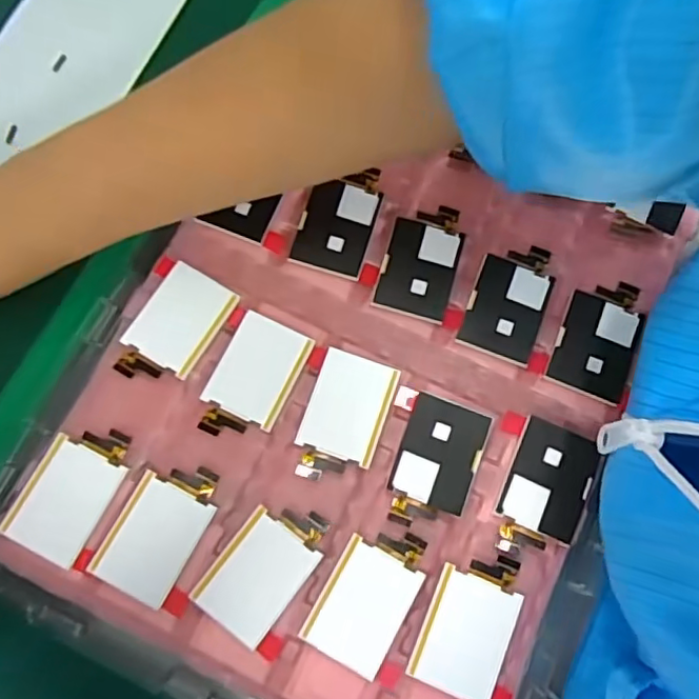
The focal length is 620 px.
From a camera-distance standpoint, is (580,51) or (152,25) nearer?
(580,51)

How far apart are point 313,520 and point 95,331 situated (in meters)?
0.14

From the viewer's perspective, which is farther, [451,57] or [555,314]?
[555,314]

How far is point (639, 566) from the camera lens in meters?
0.23

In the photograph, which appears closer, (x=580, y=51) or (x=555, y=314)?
(x=580, y=51)

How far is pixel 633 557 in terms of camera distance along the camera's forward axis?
23.4 centimetres

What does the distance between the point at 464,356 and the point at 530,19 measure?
15.0 cm

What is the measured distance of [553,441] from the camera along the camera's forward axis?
278mm

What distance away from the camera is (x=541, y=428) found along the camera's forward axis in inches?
11.04

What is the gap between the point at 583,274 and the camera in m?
0.30

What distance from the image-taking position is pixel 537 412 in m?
0.29

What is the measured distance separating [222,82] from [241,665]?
230mm

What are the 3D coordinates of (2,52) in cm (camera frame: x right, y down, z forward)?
(-18.5, -15.8, 33.2)

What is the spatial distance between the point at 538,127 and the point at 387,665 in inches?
8.45

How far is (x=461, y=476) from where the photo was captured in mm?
271

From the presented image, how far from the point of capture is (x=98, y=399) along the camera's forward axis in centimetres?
27.6

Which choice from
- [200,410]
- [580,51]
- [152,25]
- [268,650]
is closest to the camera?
[580,51]

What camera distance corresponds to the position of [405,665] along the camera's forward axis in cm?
25.5

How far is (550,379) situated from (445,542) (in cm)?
8.9

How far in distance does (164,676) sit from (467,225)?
9.59 inches

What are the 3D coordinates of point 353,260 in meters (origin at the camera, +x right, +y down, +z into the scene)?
(0.002, -0.043, 0.298)

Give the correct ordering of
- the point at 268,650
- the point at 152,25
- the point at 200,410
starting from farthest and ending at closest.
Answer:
the point at 152,25
the point at 200,410
the point at 268,650

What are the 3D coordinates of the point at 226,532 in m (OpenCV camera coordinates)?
(-0.053, 0.079, 0.269)
